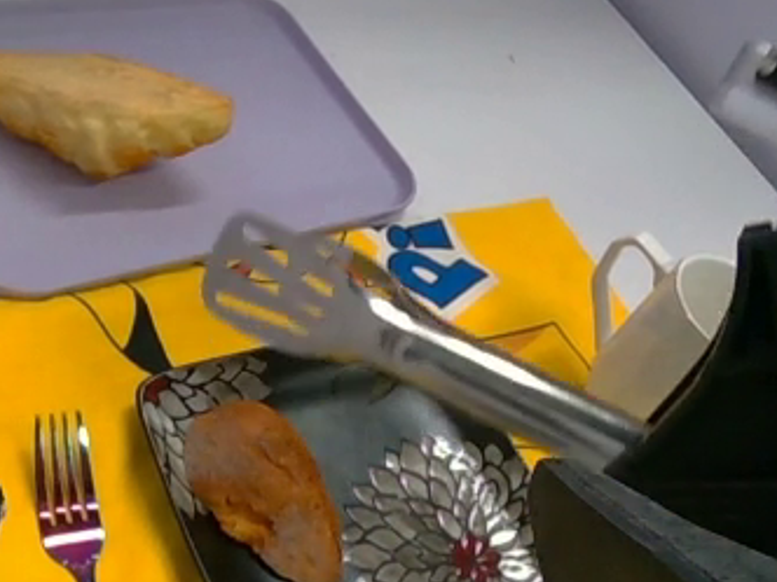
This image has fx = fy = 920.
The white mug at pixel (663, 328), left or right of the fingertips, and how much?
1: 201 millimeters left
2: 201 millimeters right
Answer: 2: 201 millimeters right
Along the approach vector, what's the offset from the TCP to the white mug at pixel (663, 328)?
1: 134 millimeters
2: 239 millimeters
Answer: 2: 239 millimeters
